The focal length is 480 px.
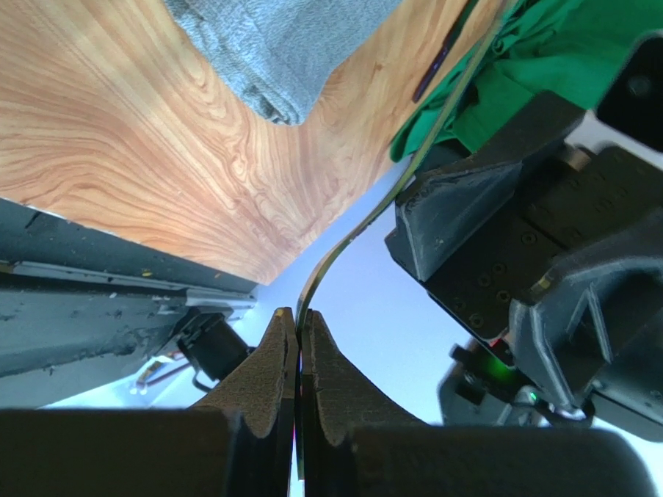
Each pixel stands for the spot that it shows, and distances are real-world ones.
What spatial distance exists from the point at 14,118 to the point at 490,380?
0.850 ft

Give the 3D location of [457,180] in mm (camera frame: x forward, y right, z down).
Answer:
(161, 41, -23)

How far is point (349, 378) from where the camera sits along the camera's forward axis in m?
0.089

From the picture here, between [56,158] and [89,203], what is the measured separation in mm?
41

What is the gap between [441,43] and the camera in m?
0.446

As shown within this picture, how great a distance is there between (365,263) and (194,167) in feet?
2.092

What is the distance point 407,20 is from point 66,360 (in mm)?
325

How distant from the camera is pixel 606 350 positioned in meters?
0.169

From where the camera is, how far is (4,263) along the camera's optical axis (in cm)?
20.5

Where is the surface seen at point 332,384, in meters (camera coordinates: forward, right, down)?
(0.085, 0.000, 0.024)

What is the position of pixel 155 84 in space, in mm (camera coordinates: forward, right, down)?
(170, -64, -60)

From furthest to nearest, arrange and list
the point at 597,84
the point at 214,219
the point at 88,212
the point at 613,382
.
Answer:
the point at 597,84
the point at 214,219
the point at 613,382
the point at 88,212

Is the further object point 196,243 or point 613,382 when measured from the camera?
point 196,243

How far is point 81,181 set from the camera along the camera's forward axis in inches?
7.10

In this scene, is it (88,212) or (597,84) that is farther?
(597,84)

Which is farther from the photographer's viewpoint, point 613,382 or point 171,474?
point 613,382

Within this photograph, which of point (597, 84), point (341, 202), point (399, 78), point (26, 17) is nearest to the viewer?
point (26, 17)

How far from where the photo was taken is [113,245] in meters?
0.273

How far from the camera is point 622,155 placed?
20.7 centimetres

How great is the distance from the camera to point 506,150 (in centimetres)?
18.9

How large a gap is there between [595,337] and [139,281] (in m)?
0.293

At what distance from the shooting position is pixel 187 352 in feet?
1.848

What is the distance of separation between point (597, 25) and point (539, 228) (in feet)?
1.955
